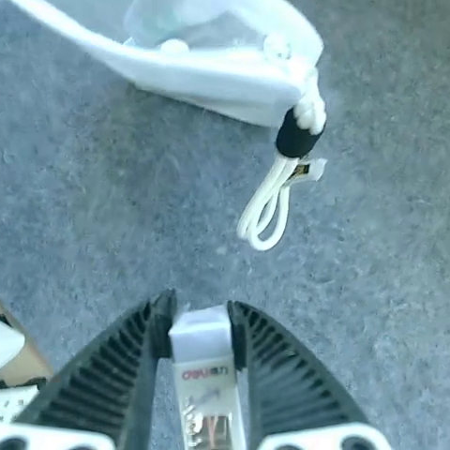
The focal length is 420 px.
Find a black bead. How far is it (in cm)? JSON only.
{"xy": [295, 141], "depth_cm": 19.3}
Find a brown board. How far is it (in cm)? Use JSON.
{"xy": [27, 362], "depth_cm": 29.6}
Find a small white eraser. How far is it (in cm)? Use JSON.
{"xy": [203, 352], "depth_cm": 11.6}
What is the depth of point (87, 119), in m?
0.328
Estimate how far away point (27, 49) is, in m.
0.337
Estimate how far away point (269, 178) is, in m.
0.227
